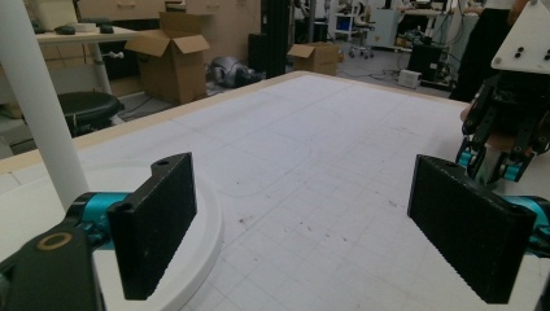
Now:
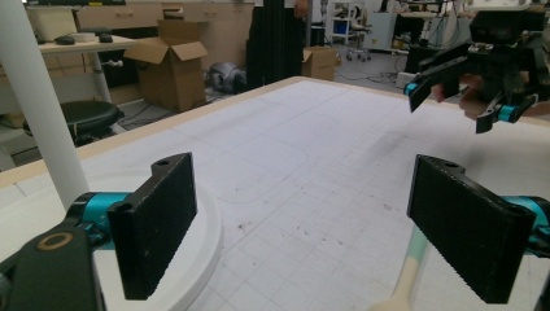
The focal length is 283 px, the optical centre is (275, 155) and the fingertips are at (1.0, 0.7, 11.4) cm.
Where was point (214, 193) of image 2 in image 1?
[215, 186]
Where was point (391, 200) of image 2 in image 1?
[396, 196]
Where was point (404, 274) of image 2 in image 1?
[410, 272]
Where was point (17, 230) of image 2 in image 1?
[12, 219]
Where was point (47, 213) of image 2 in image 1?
[44, 202]
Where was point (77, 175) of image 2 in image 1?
[75, 171]
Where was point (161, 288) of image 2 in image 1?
[160, 285]
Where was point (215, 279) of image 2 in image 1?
[215, 274]
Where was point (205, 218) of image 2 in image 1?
[205, 211]
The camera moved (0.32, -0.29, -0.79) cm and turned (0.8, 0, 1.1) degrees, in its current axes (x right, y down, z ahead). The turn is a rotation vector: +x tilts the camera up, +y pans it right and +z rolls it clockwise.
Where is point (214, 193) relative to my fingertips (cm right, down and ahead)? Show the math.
Same point in image 1: (215, 186)
Lens distortion: small
Without the rotation = (215, 186) rotated by (-0.8, 0, -1.1) degrees = (216, 191)
Parallax in x = 216 - 214 = 2 px, too small to triangulate
Depth by eye ~ 29.9 cm
Right of the camera = (x - centre x) * depth / focal length = (214 - 275) * 29.9 / 283 = -6.4 cm
Down from the camera = (y - centre y) * depth / focal length = (193 - 155) * 29.9 / 283 = 4.0 cm
From the fingertips = (right, down, depth) - fingertips = (-6.4, 4.0, 29.9) - (1.0, 0.7, 11.4) = (-7.4, 3.3, 18.5) cm
Between the fingers? no
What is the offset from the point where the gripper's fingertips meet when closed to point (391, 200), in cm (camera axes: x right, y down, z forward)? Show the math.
Same point in image 1: (396, 196)
Lens distortion: small
Without the rotation = (396, 196) rotated by (-0.8, 0, -1.1) degrees = (397, 198)
Parallax in x = 397 - 391 = 6 px, too small to triangulate
Depth by eye ~ 29.2 cm
Right of the camera = (x - centre x) * depth / focal length = (391 - 275) * 29.2 / 283 = 12.0 cm
Down from the camera = (y - centre y) * depth / focal length = (200 - 155) * 29.2 / 283 = 4.6 cm
From the fingertips = (right, down, depth) - fingertips = (12.0, 4.6, 29.2) - (1.0, 0.7, 11.4) = (11.0, 3.9, 17.8) cm
Between the fingers? no
